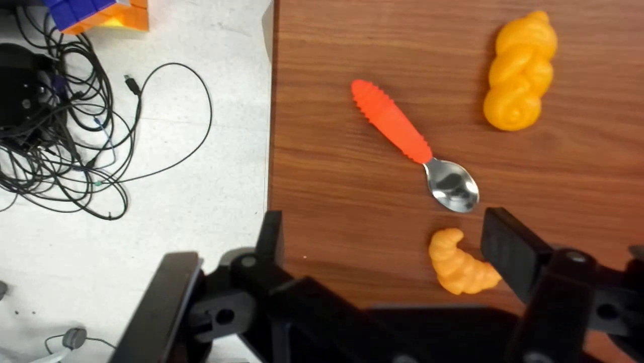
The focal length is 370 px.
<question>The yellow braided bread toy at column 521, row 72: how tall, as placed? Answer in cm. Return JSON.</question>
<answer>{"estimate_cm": 2.4}</answer>
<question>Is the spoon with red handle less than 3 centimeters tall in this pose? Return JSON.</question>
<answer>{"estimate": true}</answer>
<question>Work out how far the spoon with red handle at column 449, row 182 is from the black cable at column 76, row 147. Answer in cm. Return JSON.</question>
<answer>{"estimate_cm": 128.0}</answer>
